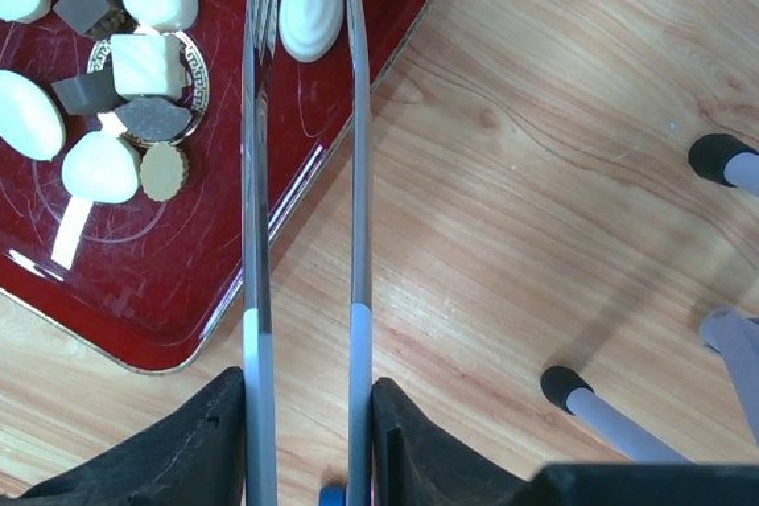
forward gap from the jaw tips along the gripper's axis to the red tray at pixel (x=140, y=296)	11.0 cm.
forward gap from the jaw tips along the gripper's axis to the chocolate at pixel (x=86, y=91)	14.4 cm.
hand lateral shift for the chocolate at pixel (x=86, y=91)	Left: 9.9 cm.
